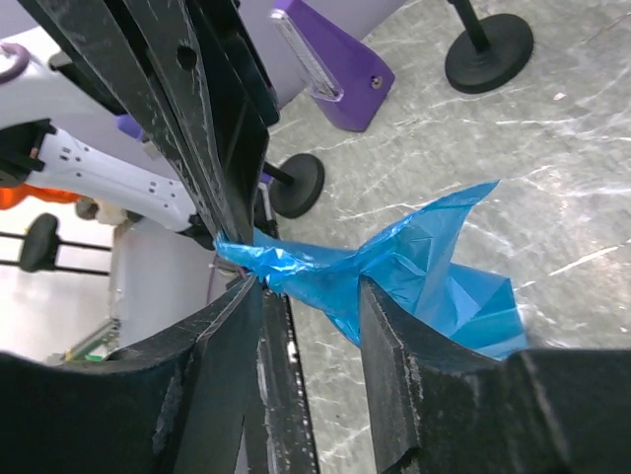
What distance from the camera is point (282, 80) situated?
76.1 centimetres

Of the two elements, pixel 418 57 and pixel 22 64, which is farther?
pixel 418 57

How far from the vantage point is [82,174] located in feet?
1.503

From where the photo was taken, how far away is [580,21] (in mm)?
445

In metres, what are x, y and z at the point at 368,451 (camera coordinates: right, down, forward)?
(0.052, 0.249, 0.443)

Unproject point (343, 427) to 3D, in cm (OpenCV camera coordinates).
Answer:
(2.6, 23.5, 47.1)

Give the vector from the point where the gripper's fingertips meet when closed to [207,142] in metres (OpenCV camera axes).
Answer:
(-0.042, -0.056, 0.009)

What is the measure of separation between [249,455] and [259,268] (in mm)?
493

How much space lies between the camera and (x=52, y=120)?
0.666m

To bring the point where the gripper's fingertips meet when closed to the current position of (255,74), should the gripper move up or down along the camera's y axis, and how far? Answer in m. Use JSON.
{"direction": "up", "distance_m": 0.098}

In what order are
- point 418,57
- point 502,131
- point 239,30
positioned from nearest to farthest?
point 239,30 < point 502,131 < point 418,57

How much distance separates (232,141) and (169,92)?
0.036 m

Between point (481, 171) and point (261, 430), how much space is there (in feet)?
1.492

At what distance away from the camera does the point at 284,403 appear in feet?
1.759

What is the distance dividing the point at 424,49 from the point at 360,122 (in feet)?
0.475

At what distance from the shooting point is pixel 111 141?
759 mm

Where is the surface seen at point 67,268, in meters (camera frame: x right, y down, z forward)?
(-1.434, 0.186, 2.158)

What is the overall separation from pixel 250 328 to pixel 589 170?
16.10 inches

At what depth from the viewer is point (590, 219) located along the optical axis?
377 mm

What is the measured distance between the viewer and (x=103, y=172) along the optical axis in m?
0.475

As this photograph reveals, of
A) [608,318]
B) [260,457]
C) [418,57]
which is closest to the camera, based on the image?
[608,318]

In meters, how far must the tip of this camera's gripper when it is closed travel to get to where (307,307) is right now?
0.428

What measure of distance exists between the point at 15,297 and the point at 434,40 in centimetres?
240.5

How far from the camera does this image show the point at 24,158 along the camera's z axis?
1.344ft

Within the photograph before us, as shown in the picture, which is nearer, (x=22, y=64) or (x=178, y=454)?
(x=178, y=454)

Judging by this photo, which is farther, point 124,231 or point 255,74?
point 124,231

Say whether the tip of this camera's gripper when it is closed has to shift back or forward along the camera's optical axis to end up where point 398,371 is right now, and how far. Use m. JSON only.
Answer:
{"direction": "back", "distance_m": 0.081}
